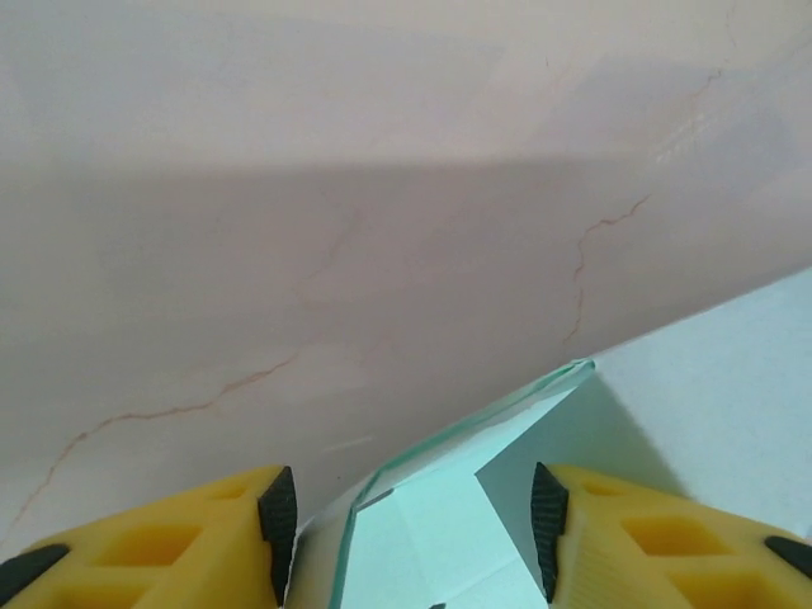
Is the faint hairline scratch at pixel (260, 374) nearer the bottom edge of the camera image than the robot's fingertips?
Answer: No.
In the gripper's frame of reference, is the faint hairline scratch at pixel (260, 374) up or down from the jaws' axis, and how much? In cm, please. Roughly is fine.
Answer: Down 3 centimetres.
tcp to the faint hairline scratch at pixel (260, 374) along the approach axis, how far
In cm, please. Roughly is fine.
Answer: ~8 centimetres.
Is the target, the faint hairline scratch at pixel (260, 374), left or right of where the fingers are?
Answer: Left.
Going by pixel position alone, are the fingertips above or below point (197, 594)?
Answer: Above.
